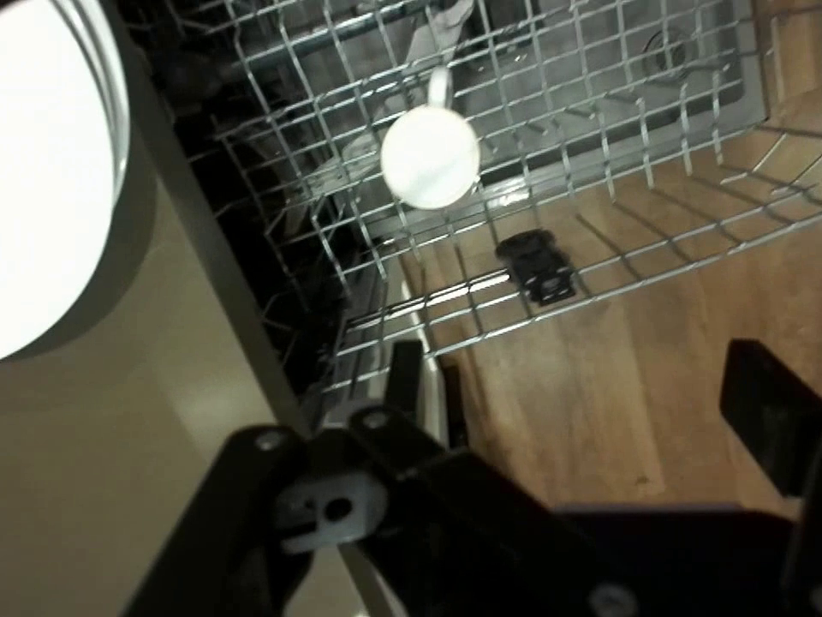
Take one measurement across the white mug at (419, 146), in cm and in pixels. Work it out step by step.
Actual size ≈ 7.9 cm
Opposite edges: (381, 162), (470, 125)
Apparent size = √((470 − 381)² + (162 − 125)²) = 96 px
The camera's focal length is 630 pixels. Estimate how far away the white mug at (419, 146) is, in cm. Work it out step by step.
Depth = focal length × actual size ÷ apparent size = 630 × 7.9 ÷ 96 = 51.8 cm
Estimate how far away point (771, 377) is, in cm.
14.0
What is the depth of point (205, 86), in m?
0.54
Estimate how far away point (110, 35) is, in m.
0.25
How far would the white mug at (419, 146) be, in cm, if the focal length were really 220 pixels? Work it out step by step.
Depth = focal length × actual size ÷ apparent size = 220 × 7.9 ÷ 96 = 18.1 cm
